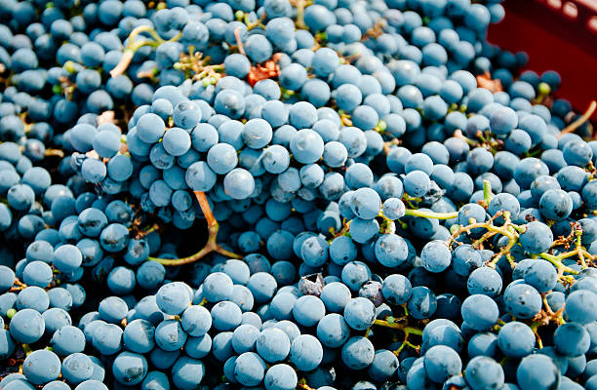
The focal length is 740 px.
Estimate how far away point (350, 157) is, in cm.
29.1
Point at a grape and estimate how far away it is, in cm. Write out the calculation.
Location: (522, 300)
Endpoints: (504, 291), (538, 310)
Span in the image = √((538 − 504)² + (310 − 291)²) = 39 px
True span ≈ 1.3 cm
Depth = focal length × true span ÷ span in the image = 740 × 1.3 ÷ 39 = 24.7 cm
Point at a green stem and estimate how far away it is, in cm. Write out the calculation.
Location: (399, 327)
Endpoints: (375, 321), (421, 332)
Span in the image = √((421 − 375)² + (332 − 321)²) = 47 px
True span ≈ 1.7 cm
Depth = focal length × true span ÷ span in the image = 740 × 1.7 ÷ 47 = 26.8 cm
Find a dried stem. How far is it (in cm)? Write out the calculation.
Location: (209, 243)
Endpoints: (183, 264), (214, 217)
Span in the image = √((214 − 183)² + (264 − 217)²) = 56 px
True span ≈ 2.2 cm
Depth = focal length × true span ÷ span in the image = 740 × 2.2 ÷ 56 = 29.1 cm
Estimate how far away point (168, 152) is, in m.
0.27
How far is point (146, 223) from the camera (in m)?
0.30
